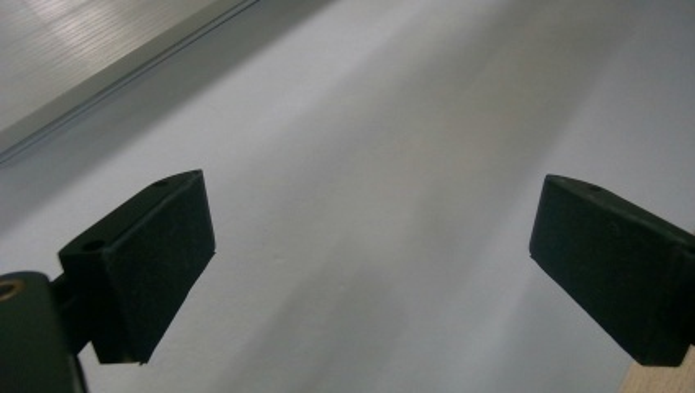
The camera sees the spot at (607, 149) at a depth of 17.2 cm.
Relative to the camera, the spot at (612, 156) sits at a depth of 16.9 cm.
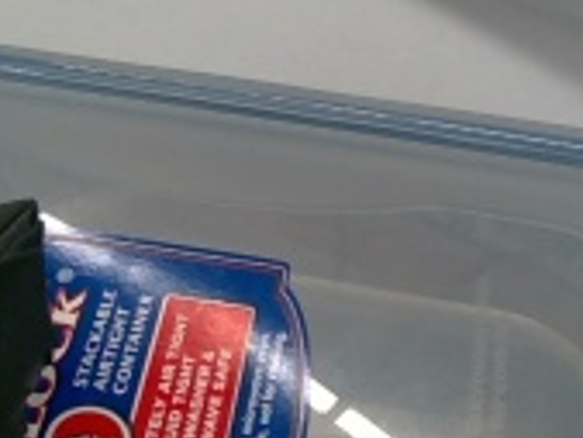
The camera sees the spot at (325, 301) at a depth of 19.1 cm.
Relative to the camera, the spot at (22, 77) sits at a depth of 22.8 cm.
